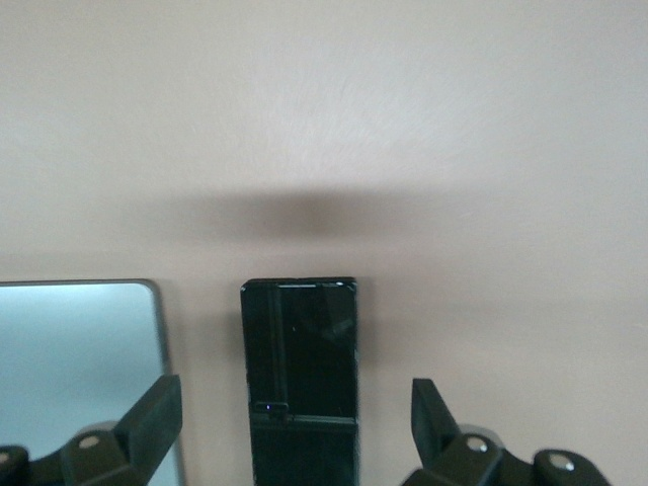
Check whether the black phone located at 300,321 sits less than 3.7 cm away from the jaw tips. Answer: nope
